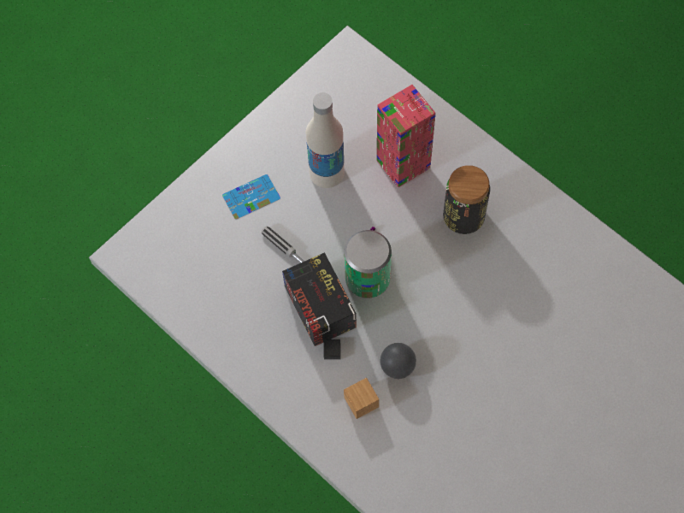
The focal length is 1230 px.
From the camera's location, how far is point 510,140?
293.3 cm

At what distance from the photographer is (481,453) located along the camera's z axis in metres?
1.898

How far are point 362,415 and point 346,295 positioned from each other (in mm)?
189

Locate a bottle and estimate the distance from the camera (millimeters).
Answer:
(325, 144), 1963 millimeters

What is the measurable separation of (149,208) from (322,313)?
14.75 inches

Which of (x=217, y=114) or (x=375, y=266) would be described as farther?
(x=217, y=114)

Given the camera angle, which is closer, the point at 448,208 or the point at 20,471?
the point at 448,208

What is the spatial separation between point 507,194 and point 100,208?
3.800 feet

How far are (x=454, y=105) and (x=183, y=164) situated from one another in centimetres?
66.6

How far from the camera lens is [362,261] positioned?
6.286 ft

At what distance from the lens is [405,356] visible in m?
1.908

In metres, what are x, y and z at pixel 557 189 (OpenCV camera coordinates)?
(0.364, -0.114, 2.085)

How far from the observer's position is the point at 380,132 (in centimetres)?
201.5

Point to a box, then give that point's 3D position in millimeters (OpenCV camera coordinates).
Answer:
[404, 135], at (99, -190, 1940)

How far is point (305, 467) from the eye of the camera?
2.612 m

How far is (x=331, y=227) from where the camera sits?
6.771 ft

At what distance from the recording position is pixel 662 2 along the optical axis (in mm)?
3090

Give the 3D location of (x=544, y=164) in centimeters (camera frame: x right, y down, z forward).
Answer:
(47.6, -21.6, 290.4)
